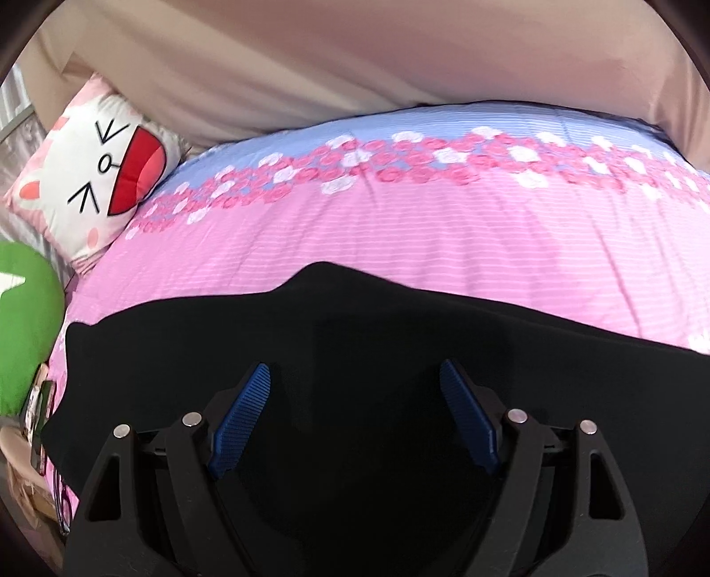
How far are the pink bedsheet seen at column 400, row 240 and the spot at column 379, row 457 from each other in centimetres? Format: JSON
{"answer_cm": 14.6}
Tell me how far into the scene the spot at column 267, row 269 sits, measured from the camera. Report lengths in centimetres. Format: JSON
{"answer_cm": 21.0}
